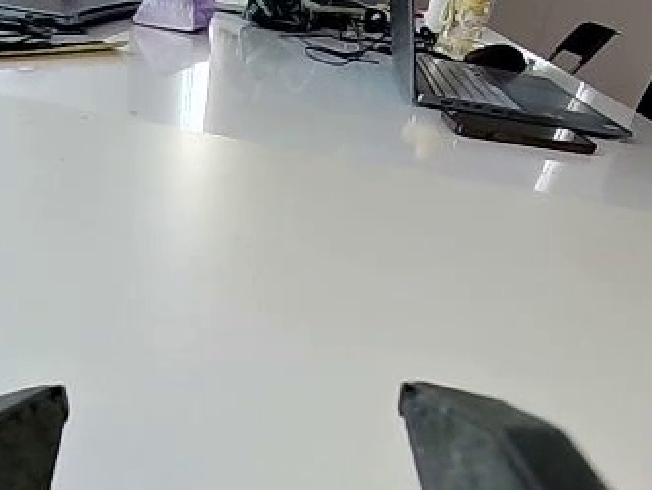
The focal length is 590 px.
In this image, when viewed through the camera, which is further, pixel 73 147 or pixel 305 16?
pixel 305 16

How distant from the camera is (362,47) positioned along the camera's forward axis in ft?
3.19

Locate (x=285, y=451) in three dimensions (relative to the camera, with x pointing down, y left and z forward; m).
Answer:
(0.066, 0.012, 0.181)

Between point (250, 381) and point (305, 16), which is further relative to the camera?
point (305, 16)

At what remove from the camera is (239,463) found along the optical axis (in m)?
0.17

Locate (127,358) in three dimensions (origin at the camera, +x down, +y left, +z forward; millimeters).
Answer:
(41, 72, 208)

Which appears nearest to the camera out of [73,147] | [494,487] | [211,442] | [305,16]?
[494,487]

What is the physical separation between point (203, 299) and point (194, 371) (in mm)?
52

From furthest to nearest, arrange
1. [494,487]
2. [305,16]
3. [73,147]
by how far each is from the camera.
[305,16]
[73,147]
[494,487]

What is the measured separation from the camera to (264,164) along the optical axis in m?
0.43

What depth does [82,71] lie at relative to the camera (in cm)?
56.3

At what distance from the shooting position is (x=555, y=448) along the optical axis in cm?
7.0

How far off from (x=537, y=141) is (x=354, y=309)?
1.462ft

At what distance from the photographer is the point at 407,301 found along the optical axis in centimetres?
29.0

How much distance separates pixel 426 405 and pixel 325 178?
338 mm

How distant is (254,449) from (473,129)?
1.630 feet

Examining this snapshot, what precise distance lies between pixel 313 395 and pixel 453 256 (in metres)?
0.16

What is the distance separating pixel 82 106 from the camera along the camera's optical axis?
47.1 centimetres

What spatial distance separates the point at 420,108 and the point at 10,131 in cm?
42.3

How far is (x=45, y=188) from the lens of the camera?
32.6 centimetres

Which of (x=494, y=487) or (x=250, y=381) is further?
(x=250, y=381)

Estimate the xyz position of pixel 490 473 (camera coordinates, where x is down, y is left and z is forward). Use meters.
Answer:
(0.028, -0.020, 0.071)

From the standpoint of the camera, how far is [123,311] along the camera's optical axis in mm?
235
